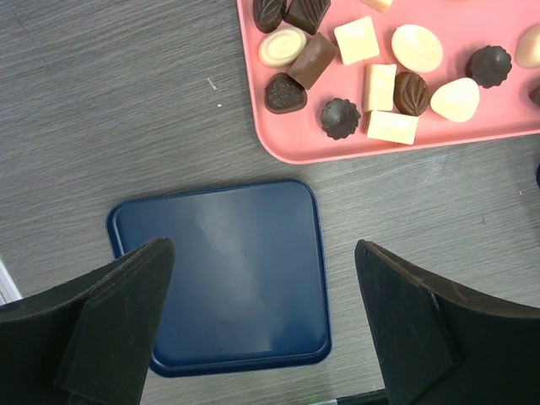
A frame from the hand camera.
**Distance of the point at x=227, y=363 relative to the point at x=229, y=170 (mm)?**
I get 198 mm.

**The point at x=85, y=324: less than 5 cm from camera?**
No.

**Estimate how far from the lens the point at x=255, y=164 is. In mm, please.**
That's 279 mm.

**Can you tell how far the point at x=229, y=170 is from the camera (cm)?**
I'd say 28.1 cm.

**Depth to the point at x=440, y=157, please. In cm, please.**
Close to 27.3 cm.

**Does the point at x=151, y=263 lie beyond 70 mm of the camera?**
Yes.

